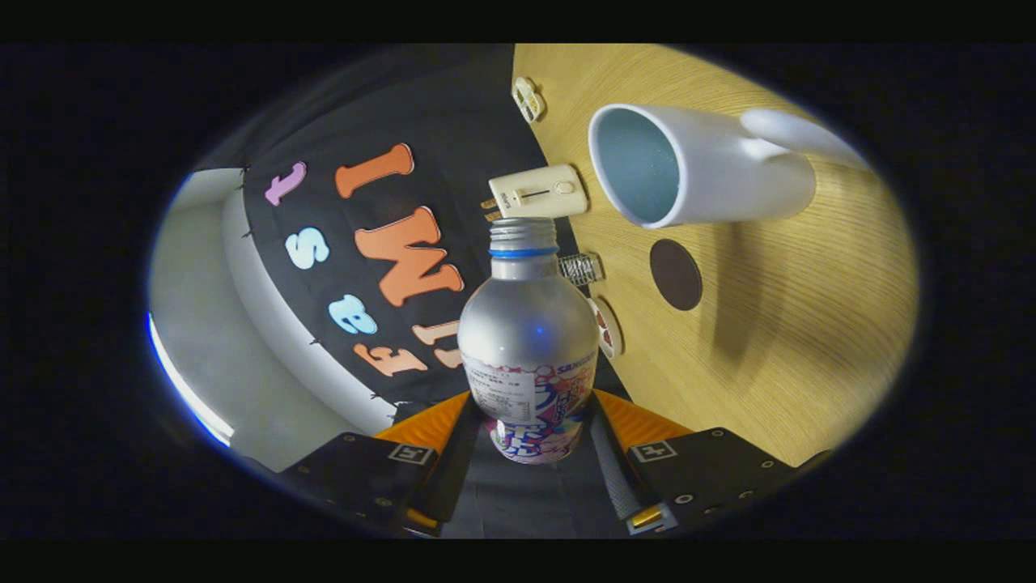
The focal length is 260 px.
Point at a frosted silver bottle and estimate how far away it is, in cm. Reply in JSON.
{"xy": [527, 330], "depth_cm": 9.6}
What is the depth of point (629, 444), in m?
0.080
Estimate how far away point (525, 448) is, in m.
0.120
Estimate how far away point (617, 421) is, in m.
0.099
